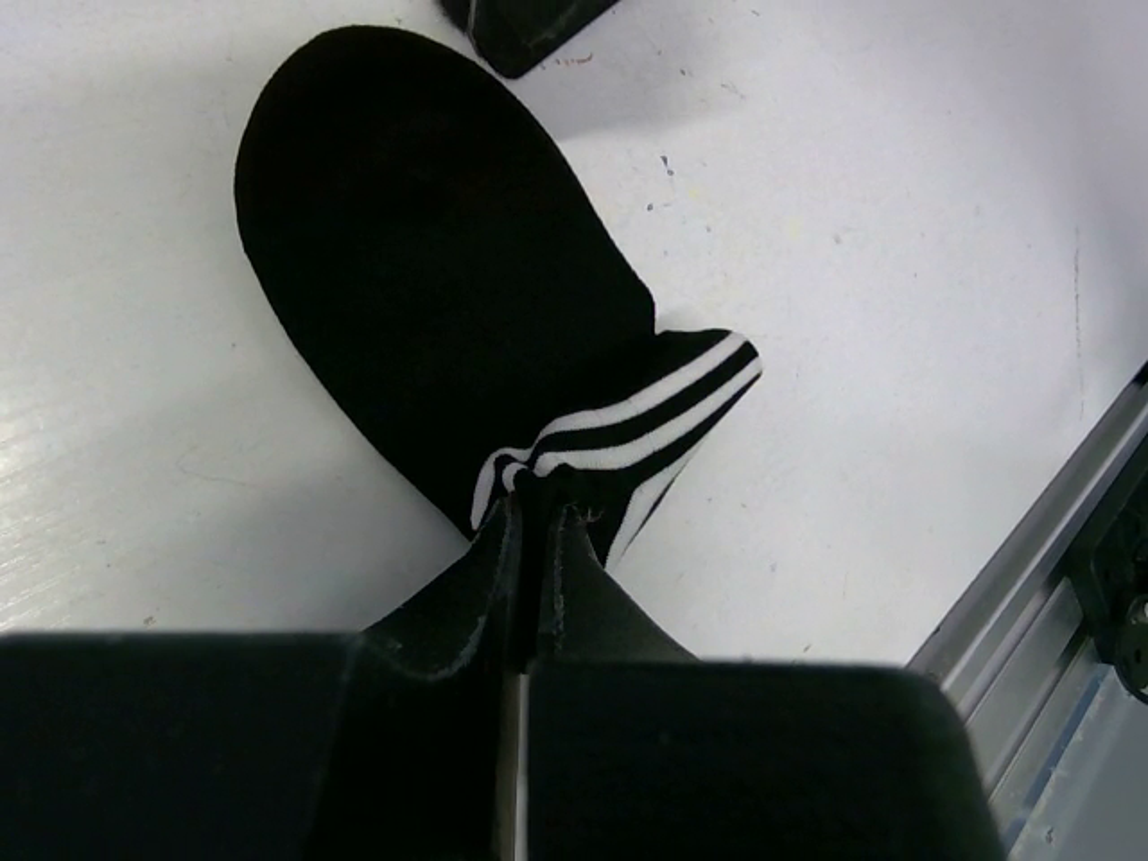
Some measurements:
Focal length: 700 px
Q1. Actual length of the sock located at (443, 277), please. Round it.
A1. about 5 in

